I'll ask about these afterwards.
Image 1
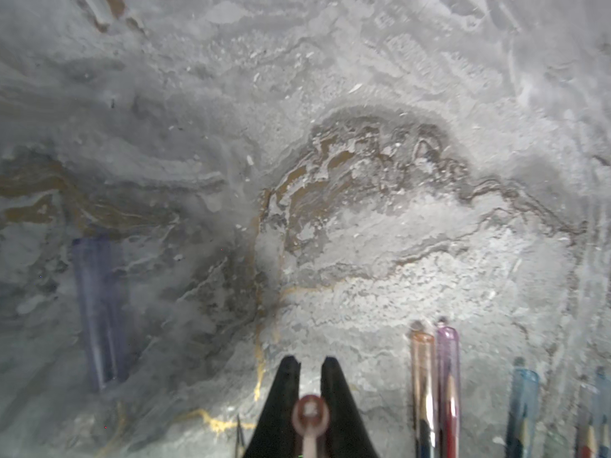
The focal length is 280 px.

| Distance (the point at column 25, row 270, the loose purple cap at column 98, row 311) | 2.4cm |
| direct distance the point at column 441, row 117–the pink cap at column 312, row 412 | 14.0cm |
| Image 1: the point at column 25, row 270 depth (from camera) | 9.0cm |
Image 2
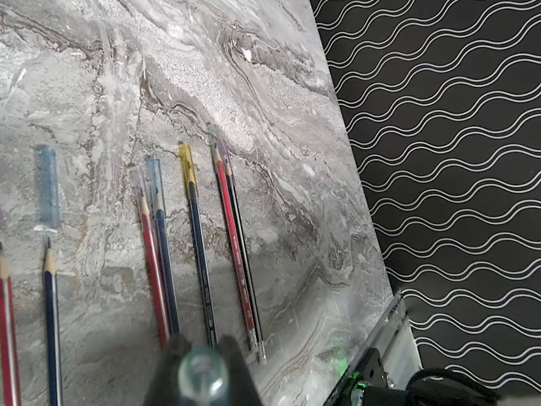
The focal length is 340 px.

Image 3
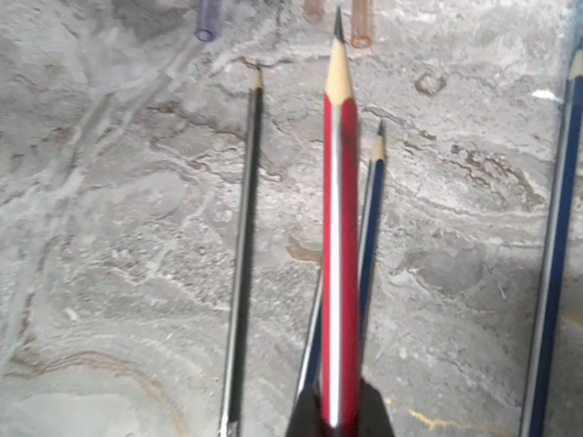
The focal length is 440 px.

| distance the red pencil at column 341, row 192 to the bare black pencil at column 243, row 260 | 13.0cm |
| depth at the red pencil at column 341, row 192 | 8.7cm |
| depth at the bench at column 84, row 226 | 28.4cm |
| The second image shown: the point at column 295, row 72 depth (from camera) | 53.4cm |
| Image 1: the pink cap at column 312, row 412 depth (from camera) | 7.1cm |
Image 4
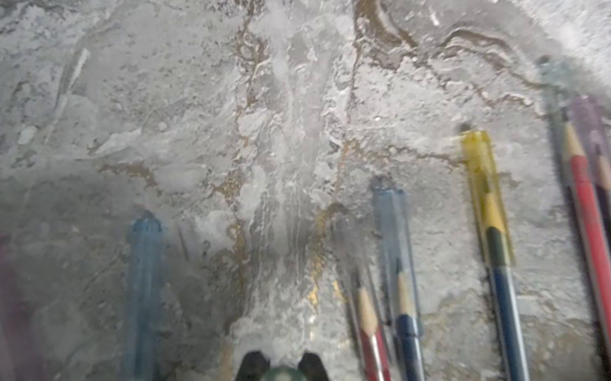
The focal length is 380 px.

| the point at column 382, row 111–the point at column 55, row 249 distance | 11.2cm |
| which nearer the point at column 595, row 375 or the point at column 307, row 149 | the point at column 307, row 149 |
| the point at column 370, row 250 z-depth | 13.2cm |
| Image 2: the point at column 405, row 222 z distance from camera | 69.0cm |
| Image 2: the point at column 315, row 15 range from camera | 72.7cm |
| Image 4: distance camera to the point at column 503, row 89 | 15.2cm |
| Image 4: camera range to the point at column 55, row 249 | 10.7cm |
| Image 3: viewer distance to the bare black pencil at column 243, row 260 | 21.2cm |
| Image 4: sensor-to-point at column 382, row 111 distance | 13.7cm |
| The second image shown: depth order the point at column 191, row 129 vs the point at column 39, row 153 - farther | the point at column 191, row 129 |
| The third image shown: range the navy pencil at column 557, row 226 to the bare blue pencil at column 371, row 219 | 7.3cm |
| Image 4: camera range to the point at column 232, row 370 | 11.9cm |
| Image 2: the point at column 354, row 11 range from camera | 68.2cm |
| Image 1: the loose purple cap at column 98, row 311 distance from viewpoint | 9.6cm |
